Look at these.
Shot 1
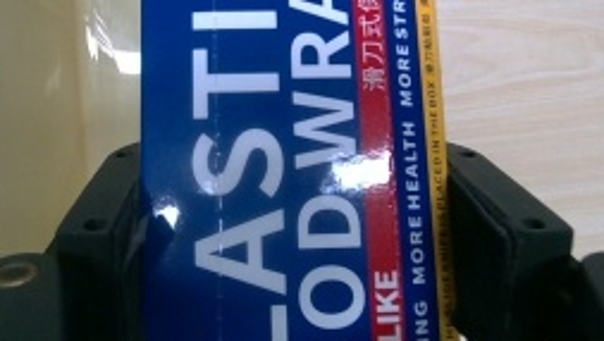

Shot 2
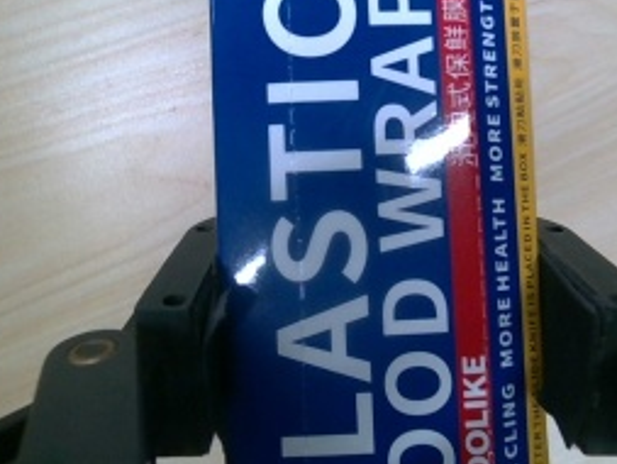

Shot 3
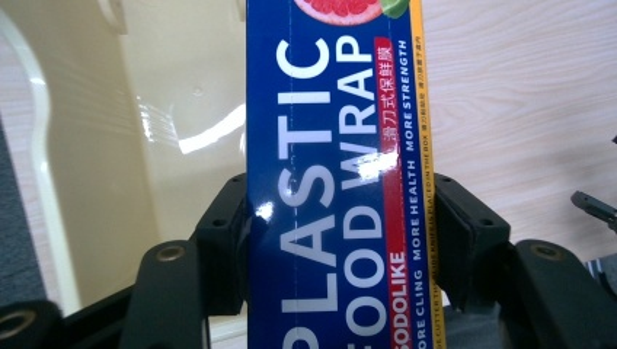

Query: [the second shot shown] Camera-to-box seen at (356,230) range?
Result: ~8.5cm
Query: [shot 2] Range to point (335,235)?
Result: ~8.5cm
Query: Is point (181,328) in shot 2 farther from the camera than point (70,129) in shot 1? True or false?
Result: false
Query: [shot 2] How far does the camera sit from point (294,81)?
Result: ~8.7cm
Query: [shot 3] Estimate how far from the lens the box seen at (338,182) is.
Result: ~8.6cm
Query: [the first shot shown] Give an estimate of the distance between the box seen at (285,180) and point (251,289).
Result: ~1.9cm
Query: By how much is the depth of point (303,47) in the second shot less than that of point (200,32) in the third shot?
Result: 26.2cm
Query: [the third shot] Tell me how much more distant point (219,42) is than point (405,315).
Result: ~27.1cm
